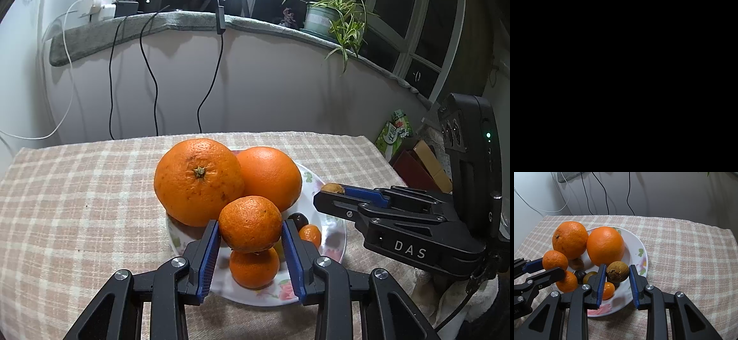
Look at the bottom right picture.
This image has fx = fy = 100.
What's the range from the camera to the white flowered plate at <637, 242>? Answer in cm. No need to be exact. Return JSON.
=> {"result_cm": 18}
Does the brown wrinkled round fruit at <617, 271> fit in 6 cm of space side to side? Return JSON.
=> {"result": true}
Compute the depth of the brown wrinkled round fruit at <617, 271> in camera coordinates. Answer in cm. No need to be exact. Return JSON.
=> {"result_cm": 11}
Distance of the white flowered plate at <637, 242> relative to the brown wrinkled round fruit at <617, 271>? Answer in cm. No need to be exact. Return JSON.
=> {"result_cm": 8}
